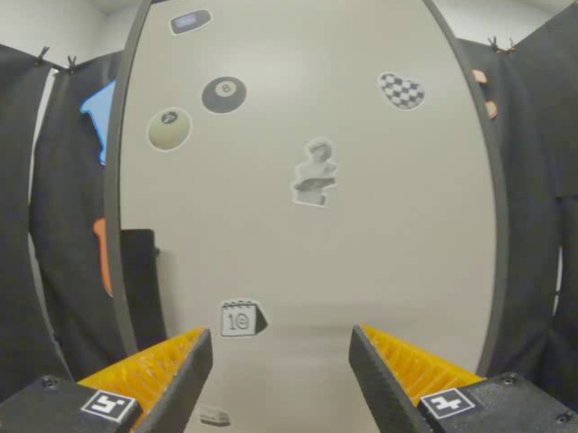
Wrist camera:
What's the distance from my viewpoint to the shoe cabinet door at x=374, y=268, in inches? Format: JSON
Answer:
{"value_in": 9.9}
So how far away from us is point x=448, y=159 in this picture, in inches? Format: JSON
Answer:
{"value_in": 10.0}
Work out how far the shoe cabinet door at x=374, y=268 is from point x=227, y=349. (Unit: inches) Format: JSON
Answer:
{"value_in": 6.4}
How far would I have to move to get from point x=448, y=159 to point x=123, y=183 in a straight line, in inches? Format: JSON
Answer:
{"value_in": 12.6}
